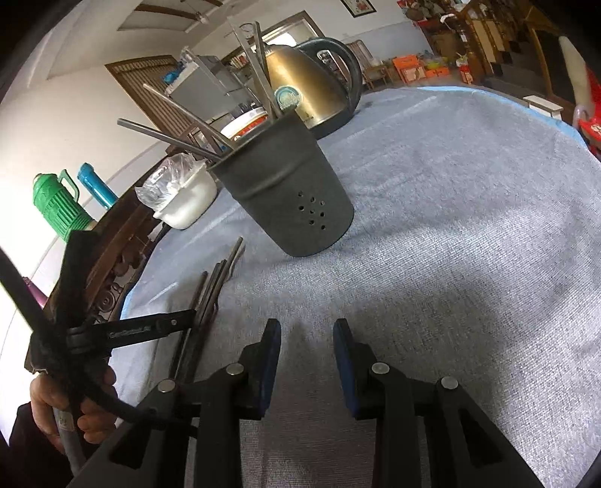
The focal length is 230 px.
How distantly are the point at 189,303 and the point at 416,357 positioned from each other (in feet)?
0.812

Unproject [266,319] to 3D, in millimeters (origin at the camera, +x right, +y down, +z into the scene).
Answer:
(-29, 41, 168)

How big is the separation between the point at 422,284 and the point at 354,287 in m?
0.043

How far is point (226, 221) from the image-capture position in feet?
1.150

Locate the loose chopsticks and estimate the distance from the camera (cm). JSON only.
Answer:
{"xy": [210, 300], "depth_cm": 21.2}

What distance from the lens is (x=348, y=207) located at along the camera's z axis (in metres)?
0.180

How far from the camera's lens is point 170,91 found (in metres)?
1.934

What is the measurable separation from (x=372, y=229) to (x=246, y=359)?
0.406 ft

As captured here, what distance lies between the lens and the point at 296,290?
169mm

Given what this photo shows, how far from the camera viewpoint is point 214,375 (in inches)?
2.88

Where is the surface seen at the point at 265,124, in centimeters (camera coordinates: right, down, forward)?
(-3.3, -11.9, 16.7)

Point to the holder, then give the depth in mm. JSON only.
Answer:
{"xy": [289, 188], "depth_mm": 143}

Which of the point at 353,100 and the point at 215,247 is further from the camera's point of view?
the point at 353,100

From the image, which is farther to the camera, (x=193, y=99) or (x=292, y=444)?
(x=193, y=99)

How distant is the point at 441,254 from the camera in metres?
0.119

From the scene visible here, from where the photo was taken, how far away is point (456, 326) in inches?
3.65

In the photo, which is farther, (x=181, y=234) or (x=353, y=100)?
(x=181, y=234)

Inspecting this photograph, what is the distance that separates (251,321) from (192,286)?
14.5 cm

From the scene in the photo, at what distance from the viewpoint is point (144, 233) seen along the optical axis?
0.580m
